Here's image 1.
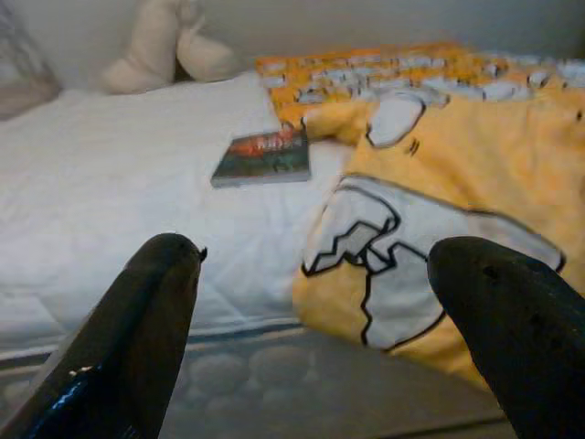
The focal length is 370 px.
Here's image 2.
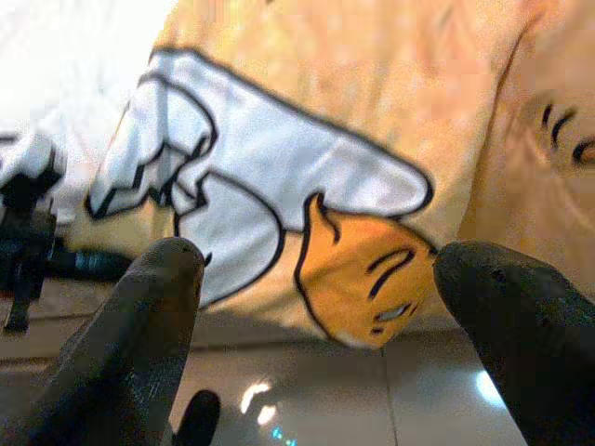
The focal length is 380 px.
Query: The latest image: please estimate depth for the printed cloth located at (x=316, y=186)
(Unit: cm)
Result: It's roughly 29.7cm from the lens.
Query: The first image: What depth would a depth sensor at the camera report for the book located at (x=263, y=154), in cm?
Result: Its depth is about 59.7cm.
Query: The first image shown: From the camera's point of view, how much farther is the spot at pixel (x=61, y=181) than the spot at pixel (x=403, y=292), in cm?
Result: It's 22.4cm deeper.
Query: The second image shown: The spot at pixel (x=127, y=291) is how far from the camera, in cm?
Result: It's about 7.1cm away.
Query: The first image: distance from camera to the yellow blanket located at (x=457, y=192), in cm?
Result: 43.1cm.
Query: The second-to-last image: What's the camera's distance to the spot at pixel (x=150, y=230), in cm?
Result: The camera is 45.9cm from the spot at pixel (x=150, y=230).
